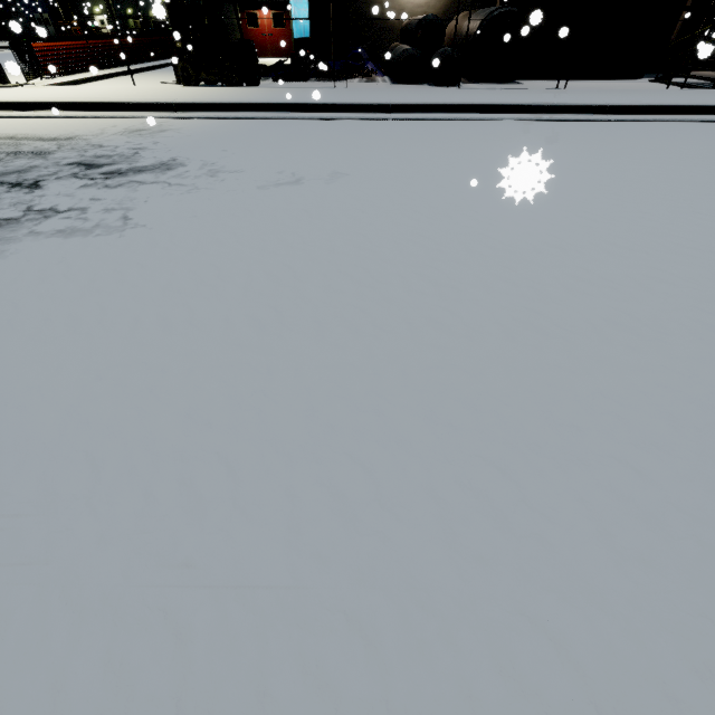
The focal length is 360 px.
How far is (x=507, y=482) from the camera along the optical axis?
5.39 ft

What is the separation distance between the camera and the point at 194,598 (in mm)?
1297

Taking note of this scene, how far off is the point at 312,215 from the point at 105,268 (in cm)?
206

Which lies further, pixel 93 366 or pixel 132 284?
pixel 132 284

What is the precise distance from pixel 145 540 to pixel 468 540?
1309 millimetres

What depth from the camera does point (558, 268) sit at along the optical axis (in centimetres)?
310

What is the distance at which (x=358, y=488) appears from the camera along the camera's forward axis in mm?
1615

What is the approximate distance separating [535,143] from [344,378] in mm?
6835

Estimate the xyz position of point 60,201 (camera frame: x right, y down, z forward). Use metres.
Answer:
(-3.52, -1.85, 4.24)

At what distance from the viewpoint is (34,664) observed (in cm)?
117

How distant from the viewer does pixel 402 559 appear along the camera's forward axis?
140 centimetres

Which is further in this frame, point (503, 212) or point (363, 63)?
point (363, 63)

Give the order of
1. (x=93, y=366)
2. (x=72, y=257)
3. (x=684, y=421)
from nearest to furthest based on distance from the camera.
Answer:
(x=684, y=421), (x=93, y=366), (x=72, y=257)

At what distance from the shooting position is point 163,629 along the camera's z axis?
4.07 ft

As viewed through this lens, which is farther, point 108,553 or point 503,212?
point 503,212

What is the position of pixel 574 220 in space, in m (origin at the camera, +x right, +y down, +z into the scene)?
(2.35, -1.48, 3.86)

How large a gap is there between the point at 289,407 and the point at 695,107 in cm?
1187

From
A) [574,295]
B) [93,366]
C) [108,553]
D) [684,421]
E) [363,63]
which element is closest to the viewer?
[108,553]

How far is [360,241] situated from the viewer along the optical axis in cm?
346

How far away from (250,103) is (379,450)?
30.8ft

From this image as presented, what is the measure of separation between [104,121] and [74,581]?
10035mm

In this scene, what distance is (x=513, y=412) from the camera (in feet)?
6.35

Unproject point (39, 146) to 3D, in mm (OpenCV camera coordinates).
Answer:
(-5501, -3645, 6188)
